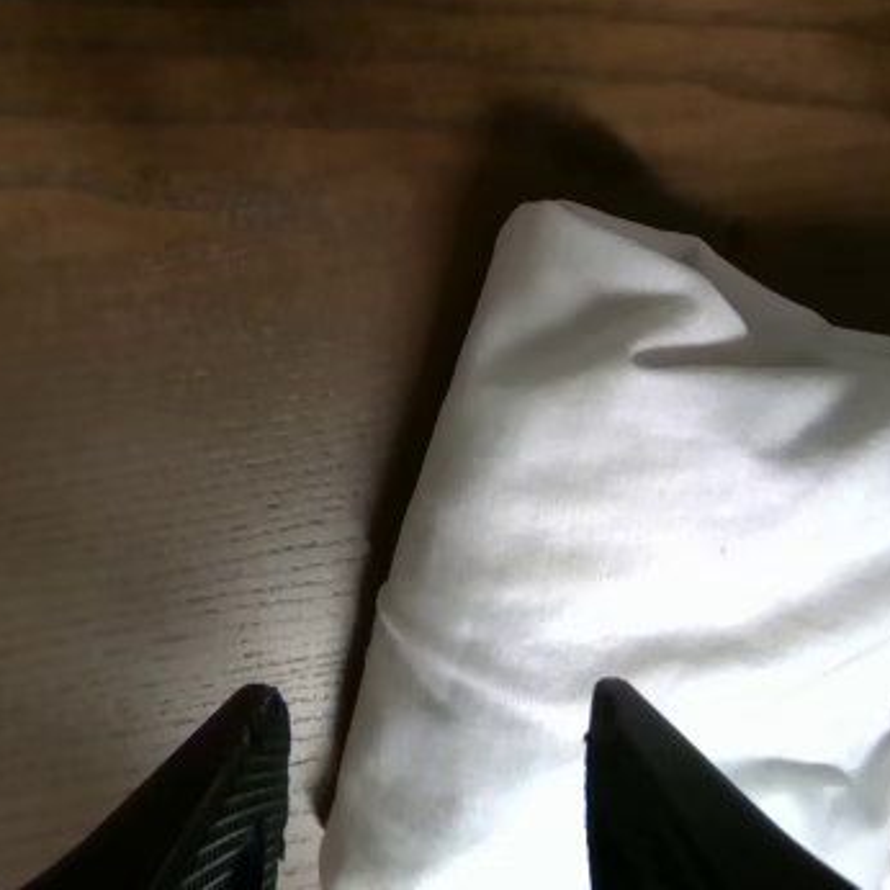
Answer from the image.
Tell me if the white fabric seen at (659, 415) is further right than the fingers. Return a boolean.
true
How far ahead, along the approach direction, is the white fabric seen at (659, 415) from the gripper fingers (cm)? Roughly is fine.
8 cm
